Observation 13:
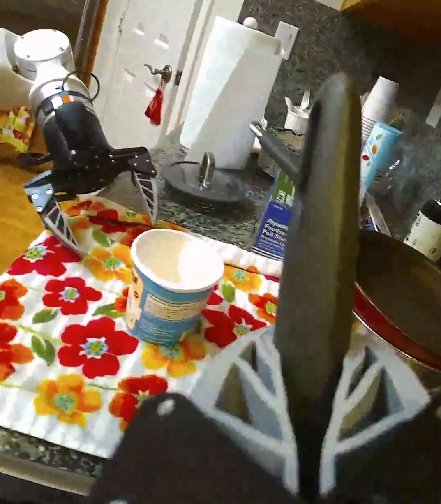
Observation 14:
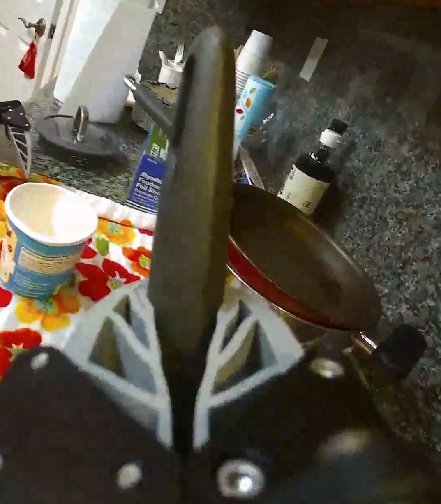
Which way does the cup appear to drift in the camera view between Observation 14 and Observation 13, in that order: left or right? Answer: Right.
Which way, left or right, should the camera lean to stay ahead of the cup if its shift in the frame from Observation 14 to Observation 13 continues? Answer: Right.
